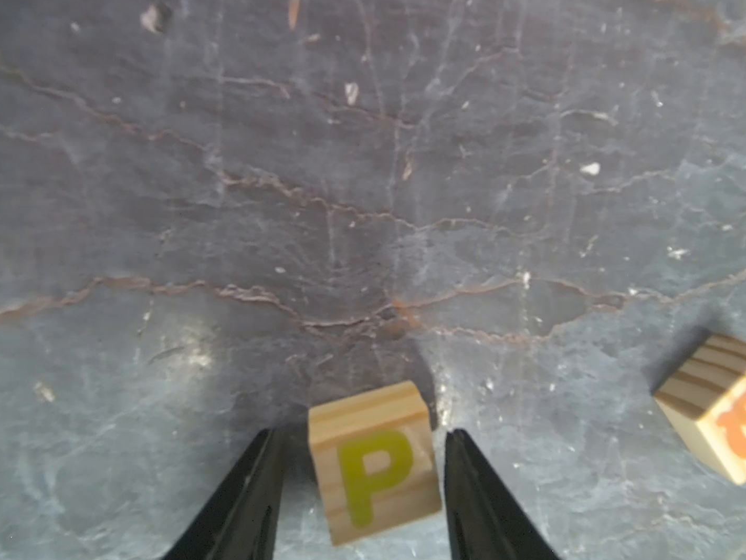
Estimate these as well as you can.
Query: Is the wooden block at (728, 405) located at the right of the gripper, in this picture?
A) Yes
B) No
Result: A
Query: How far forward until the jaws are level with the wooden block at (728, 405)? Give it in meters.
Result: 0.009 metres
Query: Give the vertical distance between the gripper's pointing direction and the wooden block at (728, 405) in the hand-mounted camera view. Give it in meters.
Result: 0.005 metres up
